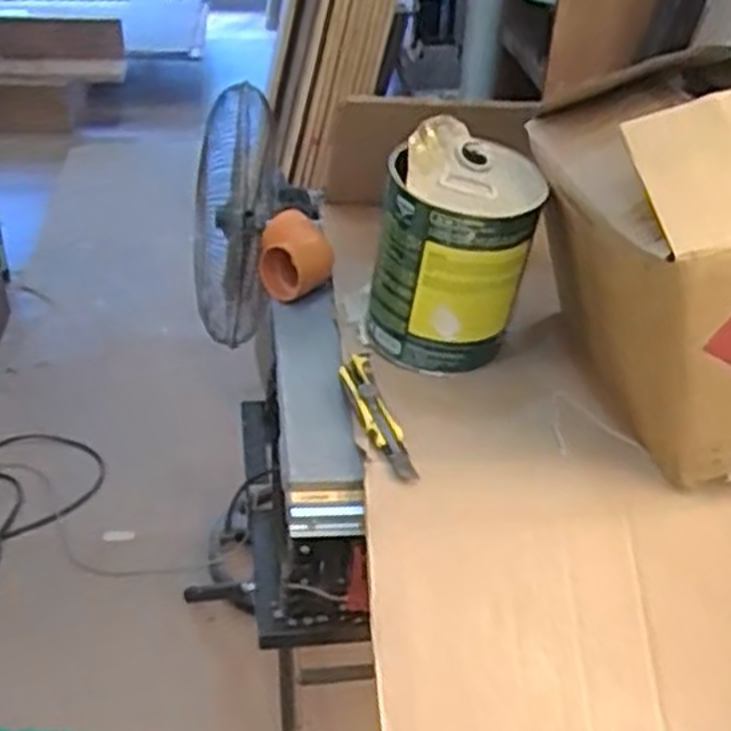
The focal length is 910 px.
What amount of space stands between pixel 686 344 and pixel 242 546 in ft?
3.914

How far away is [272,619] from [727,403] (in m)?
0.581

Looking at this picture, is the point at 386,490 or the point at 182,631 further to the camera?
the point at 182,631

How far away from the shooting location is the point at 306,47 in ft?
7.873

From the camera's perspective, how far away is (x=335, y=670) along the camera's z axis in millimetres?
1298

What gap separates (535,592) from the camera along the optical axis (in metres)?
0.822

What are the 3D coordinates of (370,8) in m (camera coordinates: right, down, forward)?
(0.013, -0.872, 2.301)

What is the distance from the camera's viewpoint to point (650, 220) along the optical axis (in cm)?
76.1

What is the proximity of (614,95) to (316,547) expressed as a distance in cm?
58.1

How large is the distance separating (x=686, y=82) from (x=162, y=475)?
4.925 feet

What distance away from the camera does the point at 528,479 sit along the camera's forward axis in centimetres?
86.9

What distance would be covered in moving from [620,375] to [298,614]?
0.475 m

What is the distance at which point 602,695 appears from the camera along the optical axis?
2.582ft

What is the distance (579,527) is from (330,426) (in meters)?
0.259

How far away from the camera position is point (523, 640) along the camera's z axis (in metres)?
0.805

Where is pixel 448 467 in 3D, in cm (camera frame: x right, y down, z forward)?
(8.0, 9.8, 86.8)

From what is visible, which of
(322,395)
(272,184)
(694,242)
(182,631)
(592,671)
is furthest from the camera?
(182,631)

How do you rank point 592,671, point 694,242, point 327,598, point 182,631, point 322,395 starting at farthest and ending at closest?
point 182,631
point 327,598
point 322,395
point 592,671
point 694,242

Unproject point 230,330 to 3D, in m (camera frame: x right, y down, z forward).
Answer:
(-0.216, -0.055, 1.473)

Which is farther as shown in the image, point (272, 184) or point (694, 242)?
point (272, 184)

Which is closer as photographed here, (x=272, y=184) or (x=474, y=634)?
(x=474, y=634)

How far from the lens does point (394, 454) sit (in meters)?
0.865

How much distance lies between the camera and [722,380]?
30.91 inches
